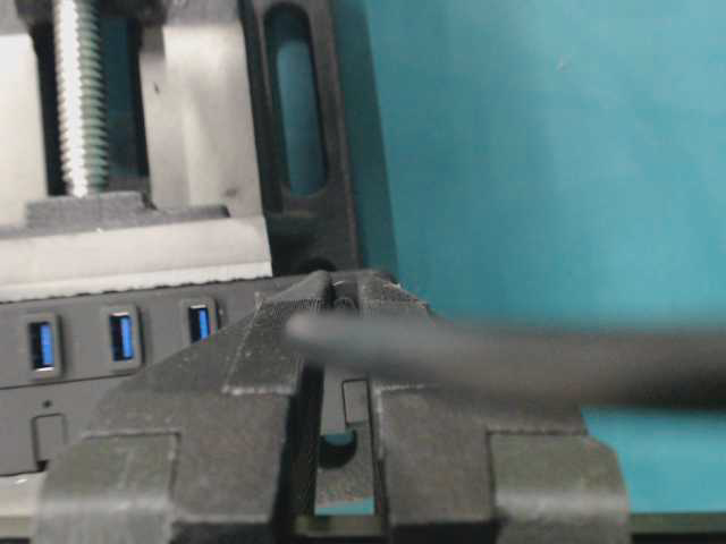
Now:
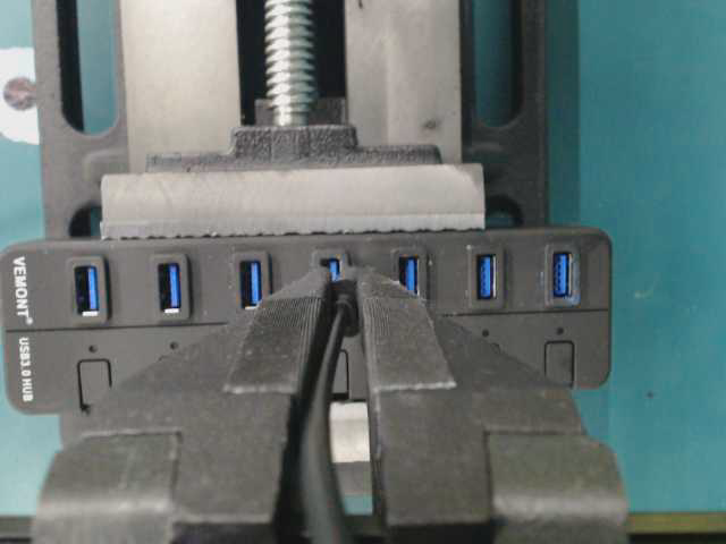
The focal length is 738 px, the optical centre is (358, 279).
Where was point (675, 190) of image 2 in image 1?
[490, 245]
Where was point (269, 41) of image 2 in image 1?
[61, 120]
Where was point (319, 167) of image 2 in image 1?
[110, 230]
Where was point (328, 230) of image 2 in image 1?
[119, 288]
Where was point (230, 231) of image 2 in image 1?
[21, 296]
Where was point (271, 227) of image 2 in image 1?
[62, 289]
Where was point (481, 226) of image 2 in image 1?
[269, 273]
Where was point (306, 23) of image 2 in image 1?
[99, 104]
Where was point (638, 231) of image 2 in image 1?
[459, 286]
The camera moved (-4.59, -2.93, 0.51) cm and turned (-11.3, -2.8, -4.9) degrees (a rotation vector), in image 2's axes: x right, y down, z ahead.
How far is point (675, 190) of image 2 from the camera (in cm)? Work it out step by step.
Match in image 1: (490, 245)
Lens distortion: small
With the camera's turn undone = (490, 245) rotated by (11.3, 2.8, 4.9) degrees = (541, 108)
Parallax in x = 541 - 675 = -134 px
Pixels from centre = 541 - 358 = 183 px
Depth = (focal length · move right - pixels from centre · move ahead) / parallax = (738 · (-4.59) - 183 · 0.51) / (-134) = (-3387.42 - 93.33) / (-134) = -3480.75 / (-134) = 26.0 cm
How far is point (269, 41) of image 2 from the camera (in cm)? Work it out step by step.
Match in image 1: (61, 120)
Lens distortion: small
With the camera's turn undone = (61, 120) rotated by (11.3, 2.8, 4.9) degrees = (105, -62)
Parallax in x = 105 - 269 = -164 px
Pixels from centre = 105 - 358 = -253 px
Depth = (focal length · move right - pixels from centre · move ahead) / parallax = (738 · (-4.59) - (-253) · 0.51) / (-164) = (-3387.42 - (-129.03)) / (-164) = -3258.39 / (-164) = 19.9 cm
